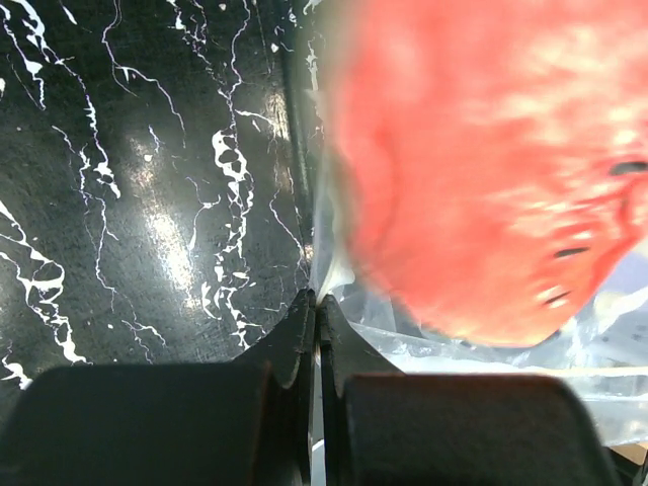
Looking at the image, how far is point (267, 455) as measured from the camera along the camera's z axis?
0.046 metres

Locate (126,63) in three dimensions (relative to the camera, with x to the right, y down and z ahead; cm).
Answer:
(-13.6, -12.5, 26.7)

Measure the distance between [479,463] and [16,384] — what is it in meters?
0.349

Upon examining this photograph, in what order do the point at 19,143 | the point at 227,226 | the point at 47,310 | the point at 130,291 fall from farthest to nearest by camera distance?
the point at 227,226 → the point at 130,291 → the point at 47,310 → the point at 19,143

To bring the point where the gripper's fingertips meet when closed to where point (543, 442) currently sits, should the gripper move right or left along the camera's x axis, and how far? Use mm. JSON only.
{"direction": "right", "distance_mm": 19}

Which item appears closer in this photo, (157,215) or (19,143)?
(19,143)

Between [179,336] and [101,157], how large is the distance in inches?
6.22

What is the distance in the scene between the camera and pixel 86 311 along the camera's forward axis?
292 millimetres

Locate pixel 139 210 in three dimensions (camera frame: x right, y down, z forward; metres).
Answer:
(-0.140, -0.028, 0.295)

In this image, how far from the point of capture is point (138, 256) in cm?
30.3

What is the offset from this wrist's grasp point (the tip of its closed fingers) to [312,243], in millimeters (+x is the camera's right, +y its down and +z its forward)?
(-11, -23, 246)

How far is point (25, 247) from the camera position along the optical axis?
0.855 feet

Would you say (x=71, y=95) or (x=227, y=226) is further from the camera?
(x=227, y=226)

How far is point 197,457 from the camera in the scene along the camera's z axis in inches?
1.19

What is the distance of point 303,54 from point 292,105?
0.044 meters

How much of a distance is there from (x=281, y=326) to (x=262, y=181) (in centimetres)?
25.7

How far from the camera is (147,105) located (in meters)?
0.281

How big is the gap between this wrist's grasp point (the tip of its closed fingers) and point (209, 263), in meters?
0.213

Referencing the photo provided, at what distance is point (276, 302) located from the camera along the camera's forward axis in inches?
15.30

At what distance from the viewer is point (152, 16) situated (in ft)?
0.881

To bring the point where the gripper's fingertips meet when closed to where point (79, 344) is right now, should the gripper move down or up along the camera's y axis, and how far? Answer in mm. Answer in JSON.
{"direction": "down", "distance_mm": 55}

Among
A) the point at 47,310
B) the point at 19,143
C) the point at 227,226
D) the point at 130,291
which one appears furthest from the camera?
the point at 227,226

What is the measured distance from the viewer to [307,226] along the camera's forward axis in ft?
1.269

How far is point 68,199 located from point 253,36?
0.185 metres

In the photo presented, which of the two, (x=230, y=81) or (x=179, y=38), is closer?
(x=179, y=38)

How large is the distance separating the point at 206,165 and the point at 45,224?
118mm

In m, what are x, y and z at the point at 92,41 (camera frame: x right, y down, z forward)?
(-0.151, -0.134, 0.253)
